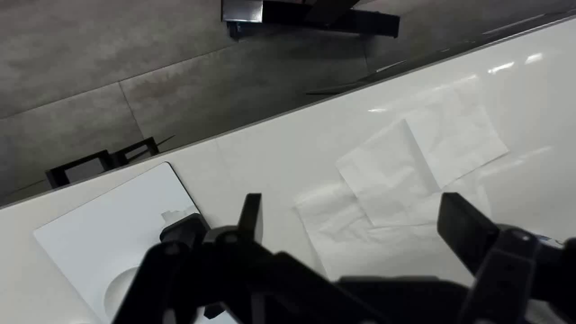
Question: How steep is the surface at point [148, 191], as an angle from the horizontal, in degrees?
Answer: 1 degree

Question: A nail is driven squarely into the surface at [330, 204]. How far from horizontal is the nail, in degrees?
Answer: 88 degrees

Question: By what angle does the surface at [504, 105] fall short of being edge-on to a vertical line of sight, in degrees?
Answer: 90 degrees

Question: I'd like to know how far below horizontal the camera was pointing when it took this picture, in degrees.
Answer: 78 degrees

